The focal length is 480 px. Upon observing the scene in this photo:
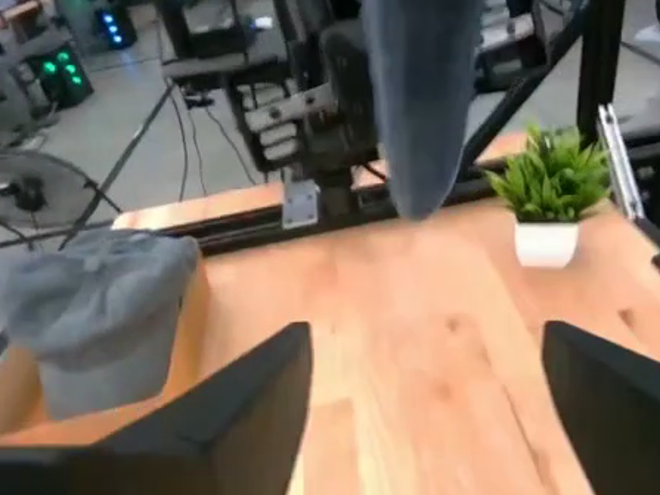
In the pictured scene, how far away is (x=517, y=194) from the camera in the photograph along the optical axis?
0.49 meters

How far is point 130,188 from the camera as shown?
121.74 inches

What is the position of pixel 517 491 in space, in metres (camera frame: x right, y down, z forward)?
(0.144, 0.188, 0.351)

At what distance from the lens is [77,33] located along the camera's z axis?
5.26 m

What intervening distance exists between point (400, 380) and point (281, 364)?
0.40m

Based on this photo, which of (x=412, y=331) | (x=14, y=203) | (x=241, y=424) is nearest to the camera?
(x=241, y=424)

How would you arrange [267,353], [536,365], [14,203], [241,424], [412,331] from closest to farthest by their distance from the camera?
[241,424]
[267,353]
[536,365]
[412,331]
[14,203]

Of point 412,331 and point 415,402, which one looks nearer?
point 415,402

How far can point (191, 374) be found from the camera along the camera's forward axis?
1.657ft

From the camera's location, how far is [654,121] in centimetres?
70.2

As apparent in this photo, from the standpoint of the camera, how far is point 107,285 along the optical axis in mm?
492

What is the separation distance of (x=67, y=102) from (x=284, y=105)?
542.0 cm

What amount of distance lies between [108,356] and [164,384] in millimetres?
57

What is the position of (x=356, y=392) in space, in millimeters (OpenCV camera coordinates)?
(27, 140, 461)

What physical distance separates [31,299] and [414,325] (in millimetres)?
376

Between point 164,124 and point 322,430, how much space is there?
3.88 meters

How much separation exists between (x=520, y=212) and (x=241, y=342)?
0.34 meters

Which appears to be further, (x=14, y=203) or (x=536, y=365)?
(x=14, y=203)

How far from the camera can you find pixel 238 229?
71.8cm

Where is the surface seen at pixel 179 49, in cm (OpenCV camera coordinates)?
(-31.4, -41.6, 104.3)

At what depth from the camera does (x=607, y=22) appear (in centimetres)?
53.3

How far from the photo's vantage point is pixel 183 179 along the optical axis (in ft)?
10.00
